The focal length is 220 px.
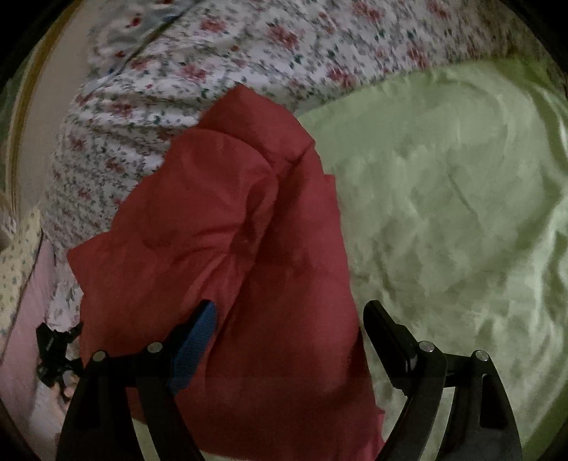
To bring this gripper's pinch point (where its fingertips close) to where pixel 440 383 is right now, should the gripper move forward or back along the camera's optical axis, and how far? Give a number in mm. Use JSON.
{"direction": "back", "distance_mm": 82}

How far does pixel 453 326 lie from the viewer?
98mm

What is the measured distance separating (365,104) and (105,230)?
63.9cm

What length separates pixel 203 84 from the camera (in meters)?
0.244

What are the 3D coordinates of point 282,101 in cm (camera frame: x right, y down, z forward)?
(-0.9, -21.1, 27.7)

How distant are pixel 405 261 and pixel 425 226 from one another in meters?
0.033

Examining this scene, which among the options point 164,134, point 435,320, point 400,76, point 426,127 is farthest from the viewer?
point 164,134

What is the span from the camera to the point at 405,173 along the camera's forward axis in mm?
172

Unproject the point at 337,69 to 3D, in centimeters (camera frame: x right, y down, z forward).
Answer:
(7.3, -25.4, 24.0)

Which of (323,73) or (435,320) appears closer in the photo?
(435,320)

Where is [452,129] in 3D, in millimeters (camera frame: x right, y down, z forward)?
(173, -119, 159)

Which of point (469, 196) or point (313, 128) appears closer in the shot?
point (469, 196)

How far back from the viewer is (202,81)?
24.2 centimetres

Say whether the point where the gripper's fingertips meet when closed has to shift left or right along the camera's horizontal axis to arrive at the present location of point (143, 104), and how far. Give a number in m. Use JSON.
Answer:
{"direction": "left", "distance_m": 0.237}

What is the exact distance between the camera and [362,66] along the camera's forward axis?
0.233 m

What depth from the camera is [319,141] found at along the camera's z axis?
25.4 cm

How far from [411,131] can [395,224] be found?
12.1 cm

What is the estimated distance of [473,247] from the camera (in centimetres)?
11.1

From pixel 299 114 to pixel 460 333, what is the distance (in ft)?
1.102

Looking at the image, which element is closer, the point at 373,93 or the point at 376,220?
the point at 376,220

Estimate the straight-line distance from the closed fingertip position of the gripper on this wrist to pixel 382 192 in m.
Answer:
0.125

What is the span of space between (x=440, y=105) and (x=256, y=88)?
9.76 inches

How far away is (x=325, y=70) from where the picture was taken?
0.796 ft

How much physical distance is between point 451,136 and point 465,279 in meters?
0.151

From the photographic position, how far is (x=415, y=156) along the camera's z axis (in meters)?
0.173

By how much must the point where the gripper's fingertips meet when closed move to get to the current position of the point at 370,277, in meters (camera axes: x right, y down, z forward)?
(0.058, -0.012, 0.020)

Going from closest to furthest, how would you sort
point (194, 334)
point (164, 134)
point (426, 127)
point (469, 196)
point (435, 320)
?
point (194, 334)
point (435, 320)
point (469, 196)
point (426, 127)
point (164, 134)
